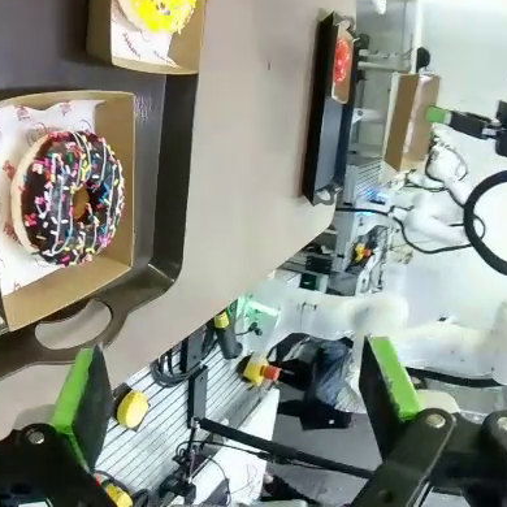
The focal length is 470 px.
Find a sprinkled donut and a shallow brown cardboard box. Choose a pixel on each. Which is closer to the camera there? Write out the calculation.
Sprinkled donut: pixel (68, 185), depth ≈ 28.8 cm
Shallow brown cardboard box: pixel (65, 286), depth ≈ 33.4 cm
Depths: 28.8 < 33.4
Answer: sprinkled donut
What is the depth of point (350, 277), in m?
2.732
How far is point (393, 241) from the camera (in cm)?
293.7
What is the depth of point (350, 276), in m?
2.725
